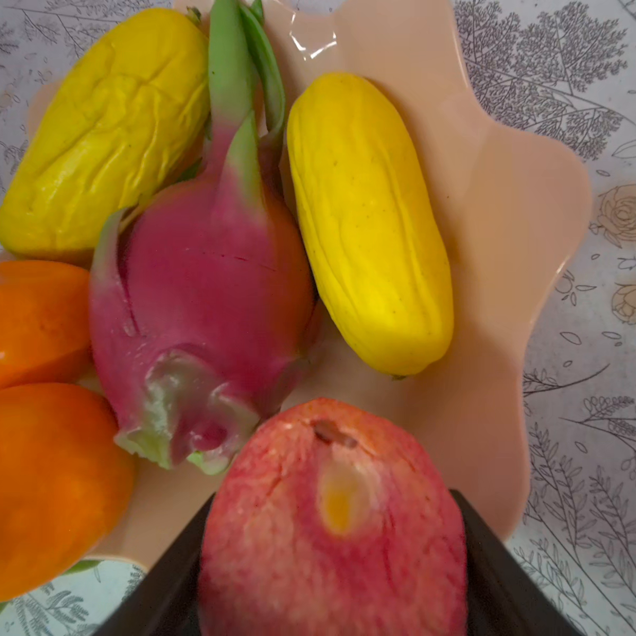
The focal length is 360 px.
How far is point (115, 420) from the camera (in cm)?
12.9
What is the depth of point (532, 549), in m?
0.15
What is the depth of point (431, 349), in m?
0.12
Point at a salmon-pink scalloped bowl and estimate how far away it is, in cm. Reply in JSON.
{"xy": [506, 182], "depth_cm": 12.9}
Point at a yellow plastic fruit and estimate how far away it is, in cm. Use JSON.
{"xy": [372, 237], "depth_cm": 11.8}
